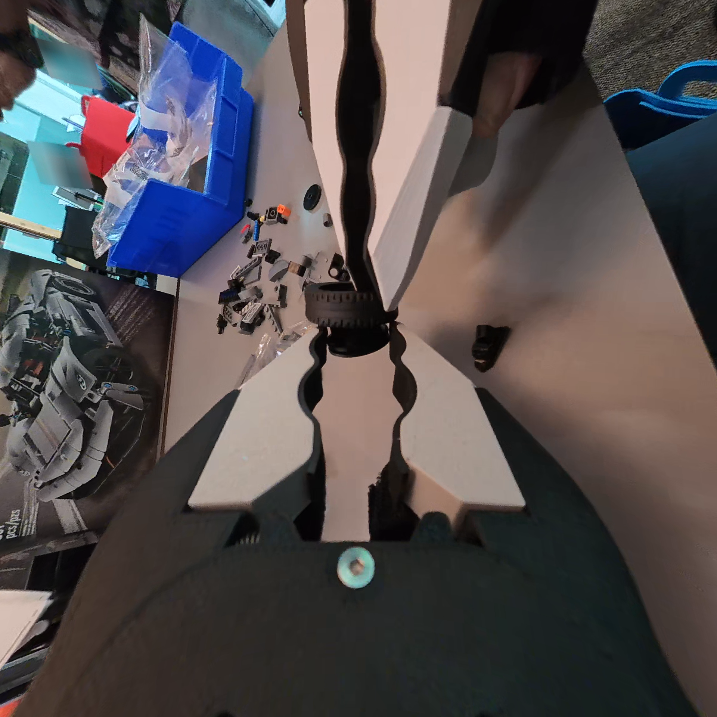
Depth estimate for the point at (540, 101), please. I need it in inches. Format: JSON

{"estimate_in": 4.6}

How far back from the lens is the point at (288, 197) (inches)? Format: JSON

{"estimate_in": 12.3}

I want to know how far the point at (446, 101) is from the camera. I need it in inches. Format: JSON

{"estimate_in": 2.9}

I want to know how far the tyre located at (337, 306) is from the point at (333, 464). I need it in inches. Format: JSON

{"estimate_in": 5.0}

How far does the camera sit from the tyre located at (337, 306) (inches)? Format: JSON

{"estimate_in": 5.1}

